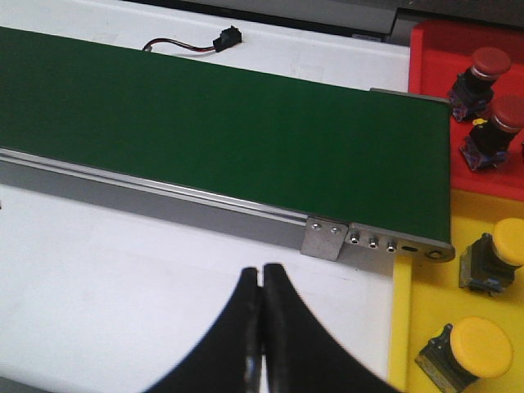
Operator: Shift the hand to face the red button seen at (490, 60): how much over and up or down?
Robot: 22.3 centimeters to the right and 4.6 centimeters up should do it.
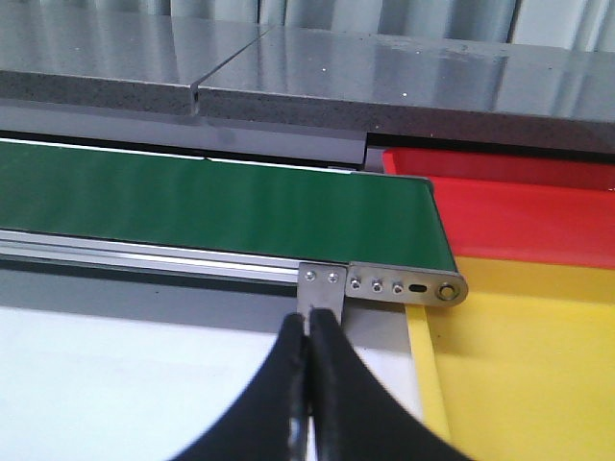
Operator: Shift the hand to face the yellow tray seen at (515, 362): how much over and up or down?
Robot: 14.6 centimeters to the right and 14.3 centimeters down should do it.
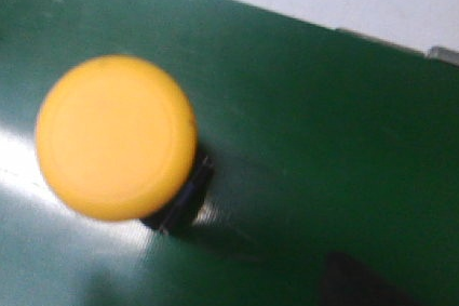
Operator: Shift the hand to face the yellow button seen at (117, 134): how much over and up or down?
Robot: 1.0 centimeters to the left and 3.5 centimeters up should do it.
